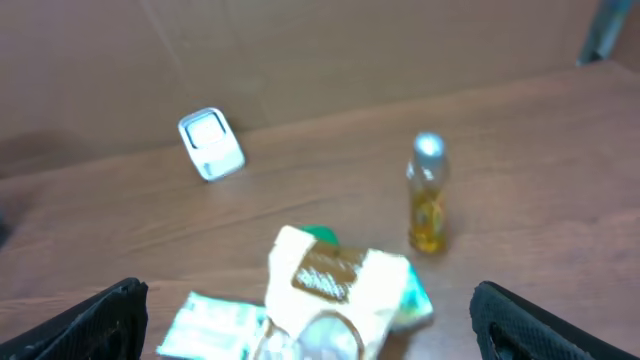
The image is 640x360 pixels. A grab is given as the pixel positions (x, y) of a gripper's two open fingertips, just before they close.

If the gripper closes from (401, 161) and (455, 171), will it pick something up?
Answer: Yes

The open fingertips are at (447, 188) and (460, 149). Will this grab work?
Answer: No

